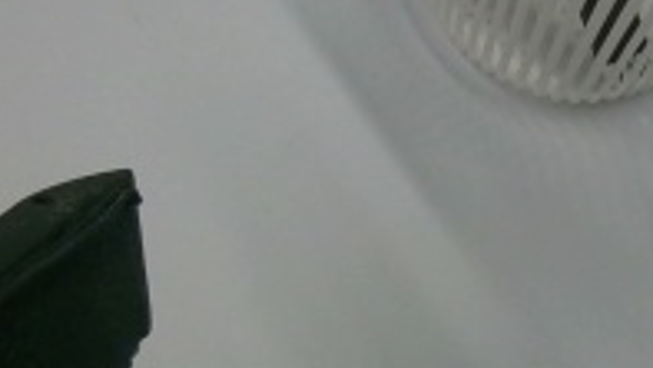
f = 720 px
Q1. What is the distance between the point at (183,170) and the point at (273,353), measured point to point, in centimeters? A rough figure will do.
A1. roughly 7 cm

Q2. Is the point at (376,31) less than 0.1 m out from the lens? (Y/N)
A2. N

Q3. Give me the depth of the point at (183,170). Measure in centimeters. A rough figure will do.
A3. roughly 25 cm

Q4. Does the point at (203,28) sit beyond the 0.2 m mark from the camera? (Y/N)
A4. Y

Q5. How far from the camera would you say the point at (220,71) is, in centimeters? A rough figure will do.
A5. roughly 26 cm

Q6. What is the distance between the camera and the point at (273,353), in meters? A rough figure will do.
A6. roughly 0.22 m

